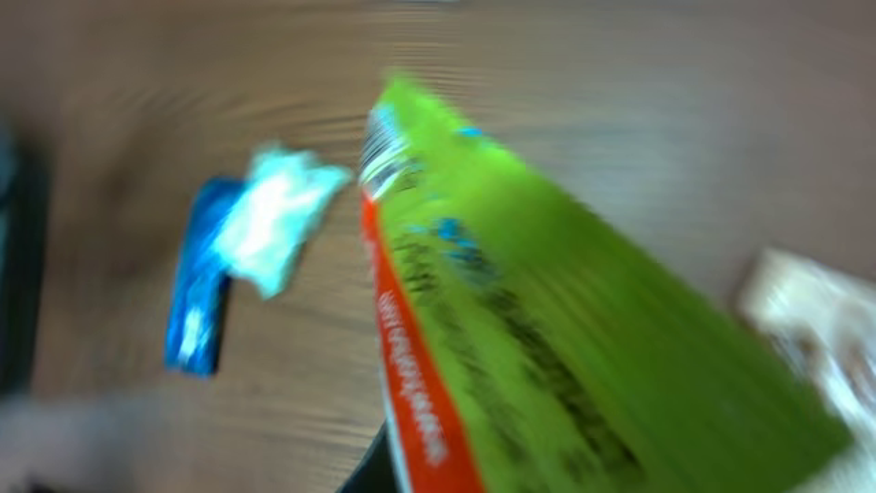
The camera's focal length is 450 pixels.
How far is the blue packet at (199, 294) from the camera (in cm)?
45.0
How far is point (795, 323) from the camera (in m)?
0.30
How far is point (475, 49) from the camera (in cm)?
36.7
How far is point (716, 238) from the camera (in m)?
0.31
